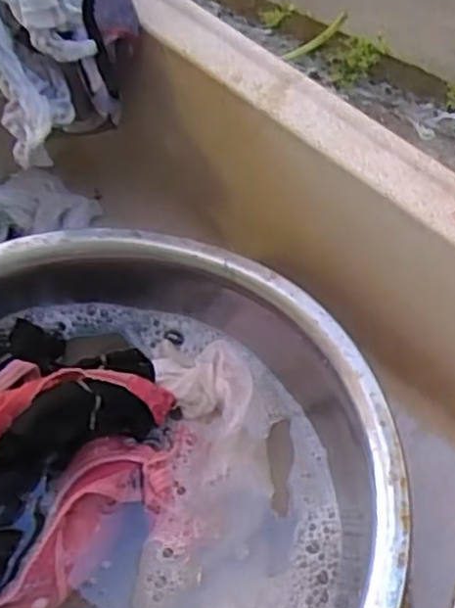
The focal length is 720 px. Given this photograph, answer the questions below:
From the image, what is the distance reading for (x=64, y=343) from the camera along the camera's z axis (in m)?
0.58

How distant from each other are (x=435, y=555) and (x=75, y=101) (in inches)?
17.08

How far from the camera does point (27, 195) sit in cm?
63.3

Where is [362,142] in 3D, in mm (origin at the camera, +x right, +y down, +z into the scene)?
(88, -104, 464)

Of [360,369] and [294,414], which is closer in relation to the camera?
[360,369]

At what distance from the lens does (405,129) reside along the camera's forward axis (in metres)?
1.69

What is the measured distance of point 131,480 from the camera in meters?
0.52

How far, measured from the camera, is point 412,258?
46.2 centimetres

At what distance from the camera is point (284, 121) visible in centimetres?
47.7

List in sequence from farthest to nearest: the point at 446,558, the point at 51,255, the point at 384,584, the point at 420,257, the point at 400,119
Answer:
1. the point at 400,119
2. the point at 51,255
3. the point at 446,558
4. the point at 420,257
5. the point at 384,584

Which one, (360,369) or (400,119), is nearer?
(360,369)

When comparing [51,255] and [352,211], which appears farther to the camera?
[51,255]

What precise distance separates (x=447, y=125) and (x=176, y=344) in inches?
49.58

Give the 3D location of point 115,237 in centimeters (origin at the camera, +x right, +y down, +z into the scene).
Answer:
(-8.3, -5.0, 56.0)

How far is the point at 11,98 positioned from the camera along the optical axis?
21.14 inches

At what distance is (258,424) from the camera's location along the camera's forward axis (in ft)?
1.77

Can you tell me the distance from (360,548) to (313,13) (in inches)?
65.85

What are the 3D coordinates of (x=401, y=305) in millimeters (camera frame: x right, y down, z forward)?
(125, 2, 506)

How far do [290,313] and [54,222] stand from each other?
0.25 meters

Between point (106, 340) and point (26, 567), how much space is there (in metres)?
0.18

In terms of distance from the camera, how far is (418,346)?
1.701 ft

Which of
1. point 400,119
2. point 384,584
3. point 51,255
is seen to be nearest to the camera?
point 384,584

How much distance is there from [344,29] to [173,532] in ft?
5.09
